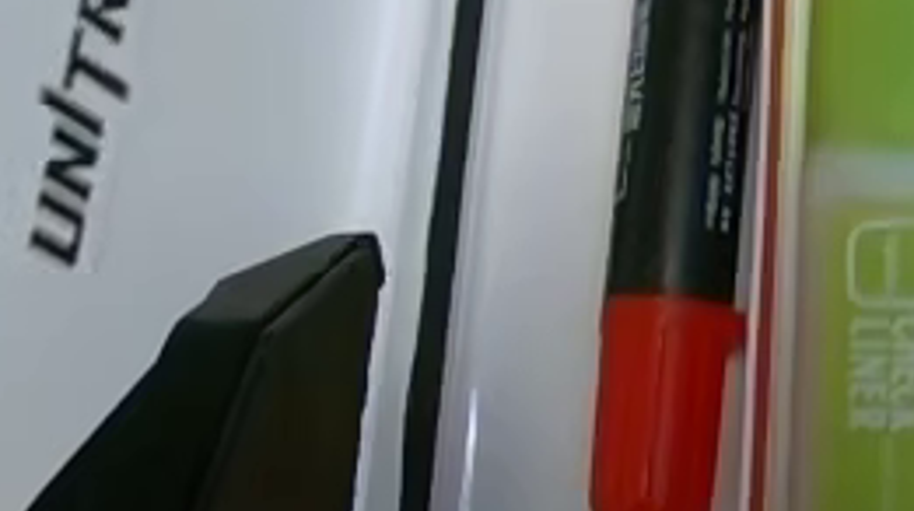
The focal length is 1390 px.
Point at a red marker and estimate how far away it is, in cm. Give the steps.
Position in the image: (684, 127)
Edges: (623, 124), (746, 133)
Size in pixels = √((746 - 623)² + (133 - 124)²) = 123 px
Real size ≈ 1.7 cm
Distance from the camera = focal length · real size / size in pixels = 1390 · 1.7 / 123 = 19.2 cm
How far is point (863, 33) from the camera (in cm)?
18.9
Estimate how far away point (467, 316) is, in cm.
19.9
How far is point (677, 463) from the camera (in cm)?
17.7
